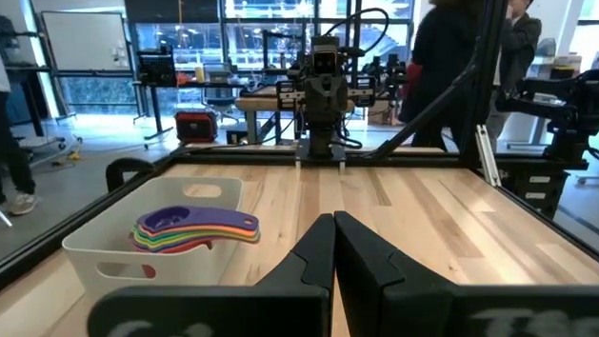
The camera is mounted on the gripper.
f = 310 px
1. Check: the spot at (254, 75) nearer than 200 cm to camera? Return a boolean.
false
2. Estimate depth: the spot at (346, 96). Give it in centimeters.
58.2
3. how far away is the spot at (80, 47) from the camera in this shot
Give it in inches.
145.0
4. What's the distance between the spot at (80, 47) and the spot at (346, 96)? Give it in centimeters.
431.8
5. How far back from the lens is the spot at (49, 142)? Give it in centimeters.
361.3
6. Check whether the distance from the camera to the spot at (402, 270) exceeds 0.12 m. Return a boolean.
false
